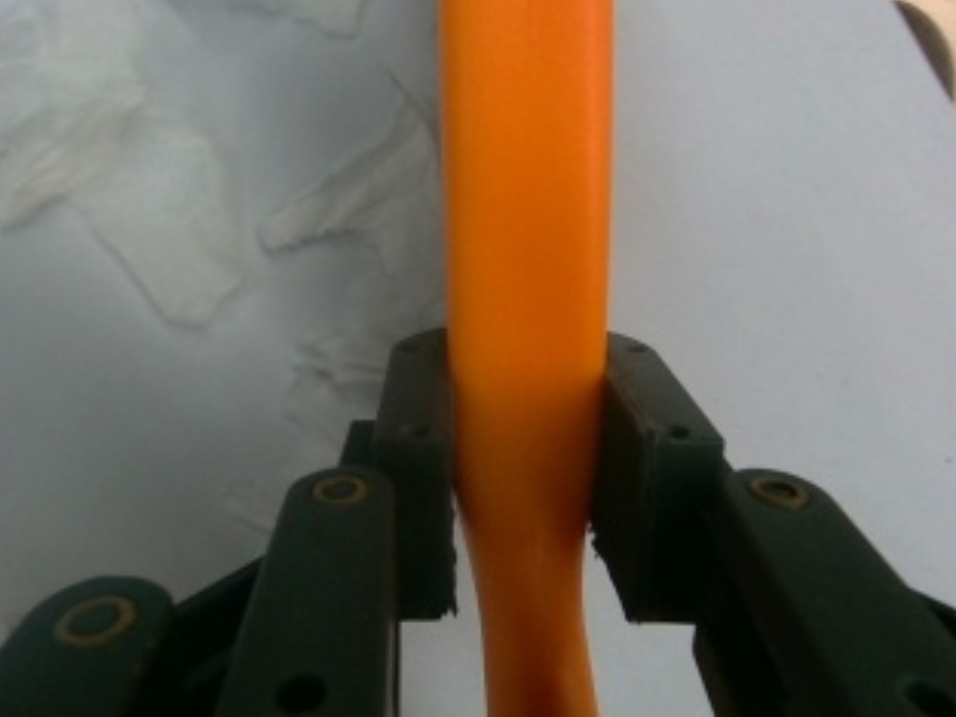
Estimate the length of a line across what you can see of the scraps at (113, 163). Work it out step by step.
Physical span ≈ 4.0 cm
Endpoints: (4, 222), (185, 126)
Apparent span = √((185 − 4)² + (222 − 126)²) = 205 px
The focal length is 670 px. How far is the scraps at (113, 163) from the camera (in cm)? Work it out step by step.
Distance = focal length × physical span ÷ apparent span = 670 × 4.0 ÷ 205 = 13.1 cm
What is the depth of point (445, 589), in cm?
8.0
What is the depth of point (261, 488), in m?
0.141
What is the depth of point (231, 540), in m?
0.139
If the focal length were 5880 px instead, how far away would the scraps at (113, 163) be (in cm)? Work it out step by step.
Distance = focal length × physical span ÷ apparent span = 5880 × 4.0 ÷ 205 = 114.7 cm
